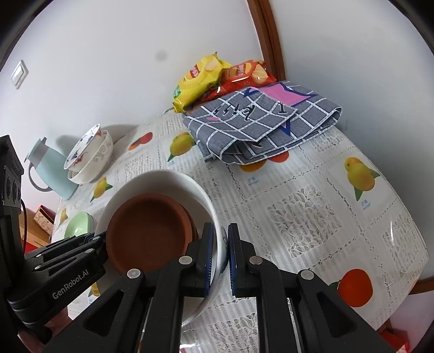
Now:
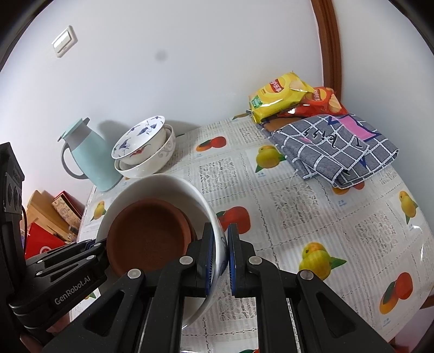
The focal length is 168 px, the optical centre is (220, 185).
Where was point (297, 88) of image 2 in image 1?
[212, 67]
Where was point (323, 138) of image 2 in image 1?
[236, 112]
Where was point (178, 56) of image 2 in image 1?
[107, 66]
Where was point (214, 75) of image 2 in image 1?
[141, 75]
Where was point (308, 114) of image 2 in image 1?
[229, 92]
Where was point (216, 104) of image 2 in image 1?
[148, 101]
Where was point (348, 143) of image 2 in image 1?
[269, 111]
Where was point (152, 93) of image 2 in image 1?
[92, 104]
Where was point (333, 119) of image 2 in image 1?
[252, 89]
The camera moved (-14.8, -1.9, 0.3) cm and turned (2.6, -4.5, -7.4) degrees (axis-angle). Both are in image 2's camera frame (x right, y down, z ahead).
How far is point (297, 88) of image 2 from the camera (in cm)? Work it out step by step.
In image 1: (212, 67)
Lens distortion: too large to triangulate
Estimated depth ~ 32.9 cm
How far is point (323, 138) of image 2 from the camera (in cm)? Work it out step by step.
In image 1: (236, 112)
Lens distortion: too large to triangulate
Estimated depth ~ 29.5 cm
